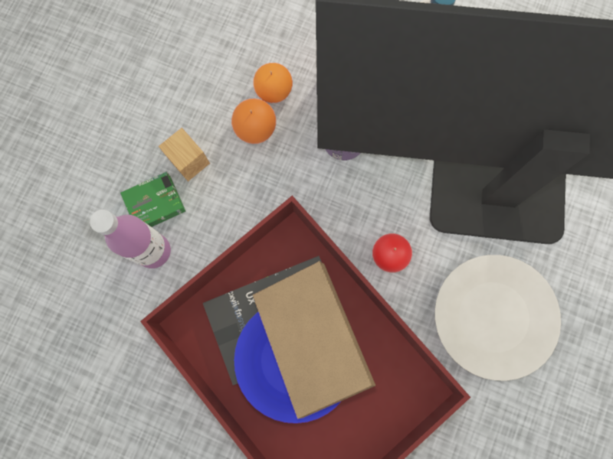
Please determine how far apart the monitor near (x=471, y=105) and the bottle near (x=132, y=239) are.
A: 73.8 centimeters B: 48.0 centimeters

B

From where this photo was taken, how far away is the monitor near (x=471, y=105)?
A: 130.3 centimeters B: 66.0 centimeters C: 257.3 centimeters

B

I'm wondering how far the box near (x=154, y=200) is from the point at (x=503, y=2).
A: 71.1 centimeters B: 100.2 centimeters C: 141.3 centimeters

A

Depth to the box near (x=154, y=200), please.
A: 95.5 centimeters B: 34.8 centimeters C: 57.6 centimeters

A

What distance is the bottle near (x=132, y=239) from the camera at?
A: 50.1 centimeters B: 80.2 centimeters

B

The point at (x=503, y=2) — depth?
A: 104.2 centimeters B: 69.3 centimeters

A

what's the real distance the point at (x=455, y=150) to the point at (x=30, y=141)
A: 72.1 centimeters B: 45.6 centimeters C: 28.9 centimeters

A

